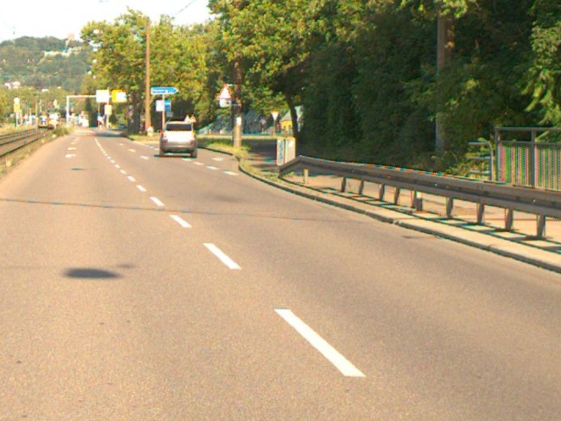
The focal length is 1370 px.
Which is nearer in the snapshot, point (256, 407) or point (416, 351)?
point (256, 407)

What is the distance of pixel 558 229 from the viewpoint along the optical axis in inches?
780

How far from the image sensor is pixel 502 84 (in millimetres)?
34842

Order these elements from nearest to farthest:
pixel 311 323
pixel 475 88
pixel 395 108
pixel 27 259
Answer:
pixel 311 323 < pixel 27 259 < pixel 475 88 < pixel 395 108

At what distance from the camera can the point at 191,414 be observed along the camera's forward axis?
713 centimetres

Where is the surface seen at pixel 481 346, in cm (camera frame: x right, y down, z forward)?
(140, 90, 993)

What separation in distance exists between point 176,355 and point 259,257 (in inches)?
271

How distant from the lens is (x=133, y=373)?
8171 millimetres

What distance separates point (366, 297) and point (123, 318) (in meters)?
2.66

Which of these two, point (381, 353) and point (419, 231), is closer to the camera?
point (381, 353)

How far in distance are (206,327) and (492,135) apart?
2443cm

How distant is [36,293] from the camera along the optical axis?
462 inches

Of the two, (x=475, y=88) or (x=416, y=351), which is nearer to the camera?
(x=416, y=351)

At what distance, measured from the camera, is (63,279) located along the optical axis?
12.8 meters

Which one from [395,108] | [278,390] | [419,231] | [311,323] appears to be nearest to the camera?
[278,390]

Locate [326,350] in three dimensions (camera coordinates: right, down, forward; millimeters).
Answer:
(291, 880, 9276)

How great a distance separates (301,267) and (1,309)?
4751 millimetres

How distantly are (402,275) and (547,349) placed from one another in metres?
4.62

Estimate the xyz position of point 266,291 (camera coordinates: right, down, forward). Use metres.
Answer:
(-0.13, 0.69, 12.41)

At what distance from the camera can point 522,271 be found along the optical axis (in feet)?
49.9

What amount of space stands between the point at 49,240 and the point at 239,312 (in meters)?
6.56

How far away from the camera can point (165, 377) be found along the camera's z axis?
8104mm

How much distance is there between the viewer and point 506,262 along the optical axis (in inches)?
640
